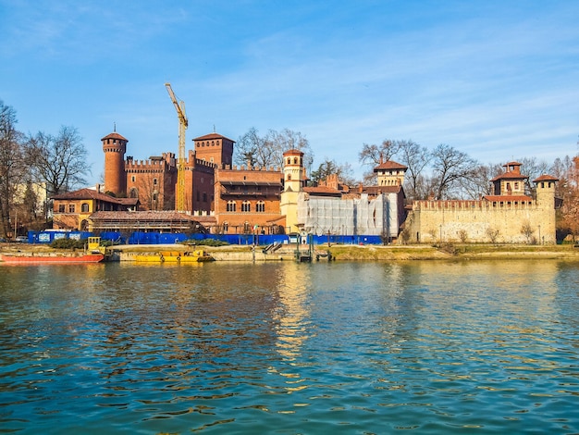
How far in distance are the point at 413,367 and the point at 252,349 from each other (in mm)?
4134

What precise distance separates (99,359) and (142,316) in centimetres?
606

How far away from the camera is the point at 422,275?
3481cm

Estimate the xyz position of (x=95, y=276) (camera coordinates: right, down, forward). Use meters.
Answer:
(-12.93, 3.92, 34.84)

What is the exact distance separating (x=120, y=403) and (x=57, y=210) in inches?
2317

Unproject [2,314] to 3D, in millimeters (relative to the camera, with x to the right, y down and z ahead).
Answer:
(-10529, 3544, 19141)

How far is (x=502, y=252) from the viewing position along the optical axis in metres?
54.2

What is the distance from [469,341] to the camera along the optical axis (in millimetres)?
14312

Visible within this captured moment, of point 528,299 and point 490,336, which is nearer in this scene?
point 490,336

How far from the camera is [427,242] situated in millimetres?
63656

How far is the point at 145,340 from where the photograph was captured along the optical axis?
1473cm

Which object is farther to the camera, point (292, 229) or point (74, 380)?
point (292, 229)

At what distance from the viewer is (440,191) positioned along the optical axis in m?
74.6

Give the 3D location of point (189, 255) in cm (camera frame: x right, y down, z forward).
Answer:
(-949, 363, 4938)

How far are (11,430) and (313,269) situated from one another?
107ft

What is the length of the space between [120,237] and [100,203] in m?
9.95

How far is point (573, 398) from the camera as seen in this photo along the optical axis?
378 inches

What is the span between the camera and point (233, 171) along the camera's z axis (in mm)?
69125

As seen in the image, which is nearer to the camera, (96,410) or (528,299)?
(96,410)

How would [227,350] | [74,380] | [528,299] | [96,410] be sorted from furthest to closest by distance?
[528,299], [227,350], [74,380], [96,410]

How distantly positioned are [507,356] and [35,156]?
61.3 m

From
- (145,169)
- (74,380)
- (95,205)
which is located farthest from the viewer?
(145,169)

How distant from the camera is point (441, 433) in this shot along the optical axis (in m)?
8.02
